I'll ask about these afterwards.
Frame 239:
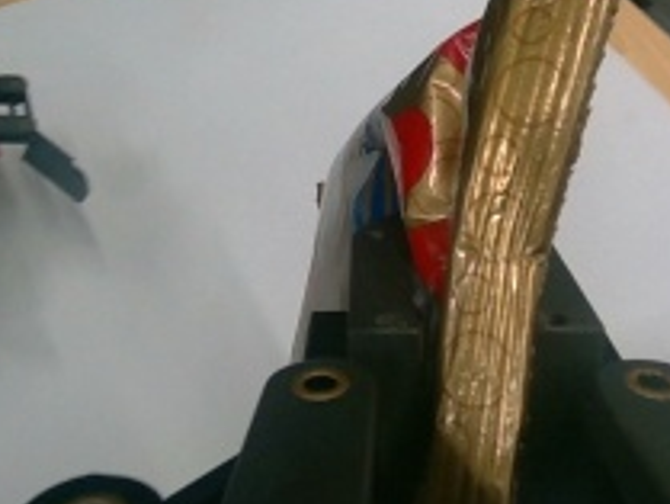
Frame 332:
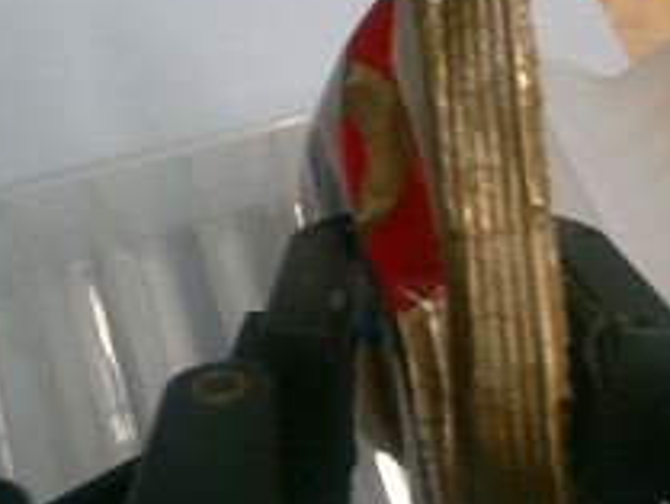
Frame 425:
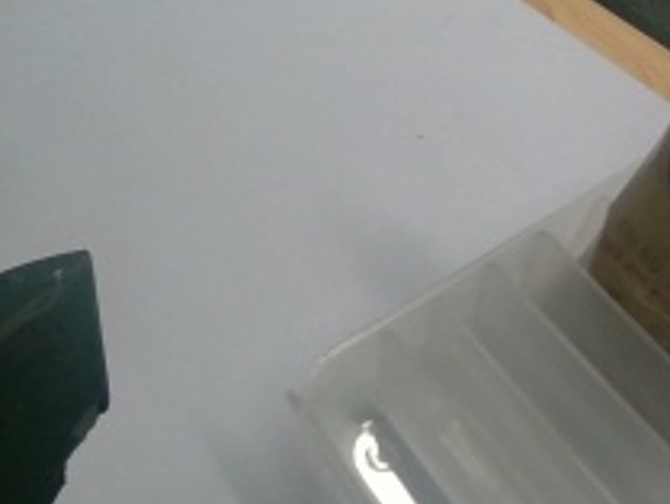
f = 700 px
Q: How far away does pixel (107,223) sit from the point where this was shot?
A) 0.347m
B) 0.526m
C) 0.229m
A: A) 0.347m
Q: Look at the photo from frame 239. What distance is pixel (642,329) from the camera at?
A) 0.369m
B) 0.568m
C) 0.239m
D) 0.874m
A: A) 0.369m
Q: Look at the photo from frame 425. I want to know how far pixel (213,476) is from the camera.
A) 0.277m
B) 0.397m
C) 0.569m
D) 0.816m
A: A) 0.277m
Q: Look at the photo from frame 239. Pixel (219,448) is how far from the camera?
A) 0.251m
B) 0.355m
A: B) 0.355m
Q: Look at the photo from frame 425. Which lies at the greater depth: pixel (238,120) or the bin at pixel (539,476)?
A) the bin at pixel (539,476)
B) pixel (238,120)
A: B) pixel (238,120)
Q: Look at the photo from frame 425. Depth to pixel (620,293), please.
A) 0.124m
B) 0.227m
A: B) 0.227m
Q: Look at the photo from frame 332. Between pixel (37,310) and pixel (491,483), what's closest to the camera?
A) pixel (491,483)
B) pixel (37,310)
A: A) pixel (491,483)
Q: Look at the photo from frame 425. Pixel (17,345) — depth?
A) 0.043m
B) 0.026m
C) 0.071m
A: C) 0.071m
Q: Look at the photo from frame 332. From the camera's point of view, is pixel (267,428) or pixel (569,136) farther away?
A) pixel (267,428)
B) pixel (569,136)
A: B) pixel (569,136)
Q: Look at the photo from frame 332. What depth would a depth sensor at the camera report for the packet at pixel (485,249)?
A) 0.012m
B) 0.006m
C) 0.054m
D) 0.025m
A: C) 0.054m
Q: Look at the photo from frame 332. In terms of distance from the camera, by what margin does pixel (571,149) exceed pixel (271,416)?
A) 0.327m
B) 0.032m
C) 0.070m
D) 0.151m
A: D) 0.151m
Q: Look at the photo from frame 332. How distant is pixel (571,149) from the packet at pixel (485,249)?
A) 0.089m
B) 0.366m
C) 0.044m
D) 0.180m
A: D) 0.180m
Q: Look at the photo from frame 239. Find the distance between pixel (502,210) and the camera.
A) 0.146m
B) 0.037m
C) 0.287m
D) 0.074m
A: D) 0.074m
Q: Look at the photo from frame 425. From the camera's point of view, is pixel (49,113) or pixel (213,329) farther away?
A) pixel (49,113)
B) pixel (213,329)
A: A) pixel (49,113)
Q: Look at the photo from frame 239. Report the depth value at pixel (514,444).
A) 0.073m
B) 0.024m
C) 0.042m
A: A) 0.073m
